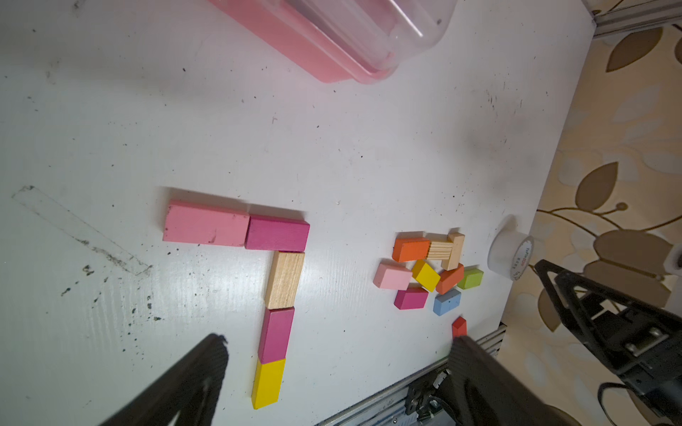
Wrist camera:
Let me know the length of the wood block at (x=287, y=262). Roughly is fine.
around 6 centimetres
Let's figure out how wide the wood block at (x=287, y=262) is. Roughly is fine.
I'd put it at 3 centimetres.
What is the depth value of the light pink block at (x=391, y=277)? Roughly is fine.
It's 34 centimetres away.
